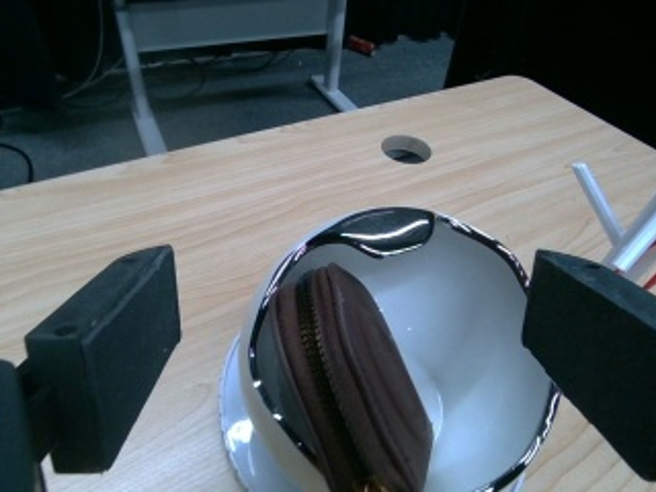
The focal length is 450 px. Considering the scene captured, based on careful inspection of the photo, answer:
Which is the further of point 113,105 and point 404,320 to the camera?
point 113,105

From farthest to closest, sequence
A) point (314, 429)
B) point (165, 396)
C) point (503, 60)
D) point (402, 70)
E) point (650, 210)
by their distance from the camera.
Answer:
point (402, 70)
point (503, 60)
point (165, 396)
point (650, 210)
point (314, 429)

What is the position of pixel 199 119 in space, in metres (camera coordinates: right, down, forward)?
(-0.490, -0.481, 1.674)

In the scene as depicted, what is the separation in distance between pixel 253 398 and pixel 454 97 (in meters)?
0.466

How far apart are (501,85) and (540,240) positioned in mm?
285

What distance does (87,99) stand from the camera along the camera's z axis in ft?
5.607

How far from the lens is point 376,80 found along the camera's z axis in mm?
2059

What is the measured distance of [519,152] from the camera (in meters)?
0.459

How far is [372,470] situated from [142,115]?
166.6cm

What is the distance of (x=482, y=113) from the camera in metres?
0.510

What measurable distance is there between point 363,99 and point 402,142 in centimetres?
156.0

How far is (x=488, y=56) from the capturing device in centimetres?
131.5

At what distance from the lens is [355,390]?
0.130 m

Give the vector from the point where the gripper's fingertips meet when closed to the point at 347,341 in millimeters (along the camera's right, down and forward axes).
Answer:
(1, 21, 21)

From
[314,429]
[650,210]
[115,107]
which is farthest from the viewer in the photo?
[115,107]

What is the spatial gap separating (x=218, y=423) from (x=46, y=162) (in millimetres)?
1517

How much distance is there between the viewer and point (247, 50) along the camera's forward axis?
6.526 feet

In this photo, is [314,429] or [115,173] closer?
[314,429]

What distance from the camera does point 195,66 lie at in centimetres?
196.5

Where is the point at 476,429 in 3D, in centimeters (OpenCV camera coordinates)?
(6.9, 8.6, 21.1)

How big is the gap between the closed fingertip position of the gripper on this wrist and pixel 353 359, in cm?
3.3

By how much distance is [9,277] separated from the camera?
292 millimetres

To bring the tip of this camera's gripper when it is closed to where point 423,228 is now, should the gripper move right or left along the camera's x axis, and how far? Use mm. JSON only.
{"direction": "right", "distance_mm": 35}

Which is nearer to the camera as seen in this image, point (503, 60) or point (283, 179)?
point (283, 179)

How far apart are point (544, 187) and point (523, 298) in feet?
0.835

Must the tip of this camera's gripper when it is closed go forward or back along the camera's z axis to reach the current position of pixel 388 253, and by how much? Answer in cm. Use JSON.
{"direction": "forward", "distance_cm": 6.5}

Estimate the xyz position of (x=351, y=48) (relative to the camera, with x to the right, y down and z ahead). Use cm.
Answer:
(11.4, -97.9, 220.4)
